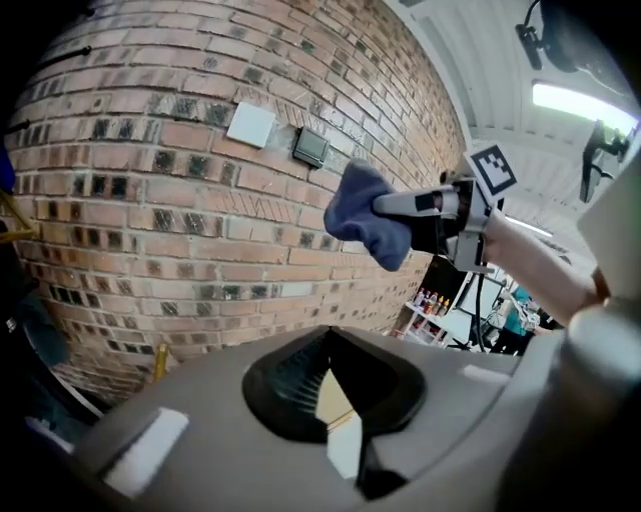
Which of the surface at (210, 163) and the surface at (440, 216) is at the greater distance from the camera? The surface at (210, 163)
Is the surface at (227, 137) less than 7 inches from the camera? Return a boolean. False
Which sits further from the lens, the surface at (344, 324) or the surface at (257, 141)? The surface at (344, 324)
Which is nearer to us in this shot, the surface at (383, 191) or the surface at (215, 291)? The surface at (383, 191)
